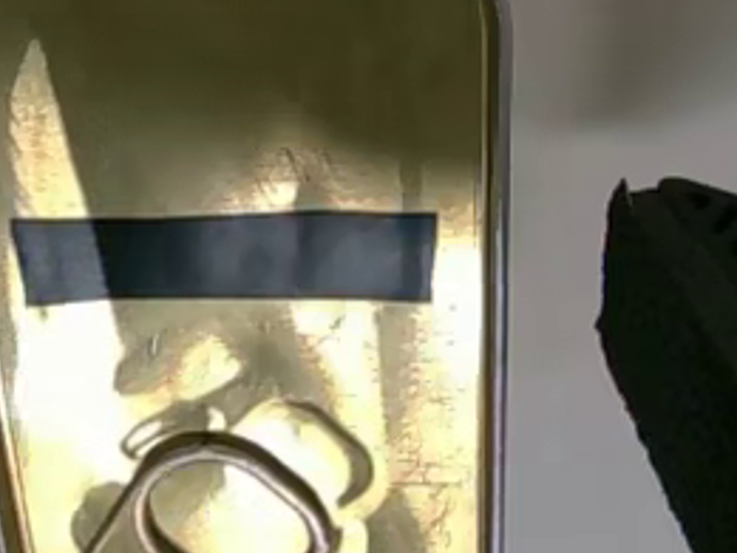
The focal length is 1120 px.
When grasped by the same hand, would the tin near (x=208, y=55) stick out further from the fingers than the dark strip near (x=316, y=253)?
yes
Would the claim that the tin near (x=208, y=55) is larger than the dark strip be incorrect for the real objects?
no
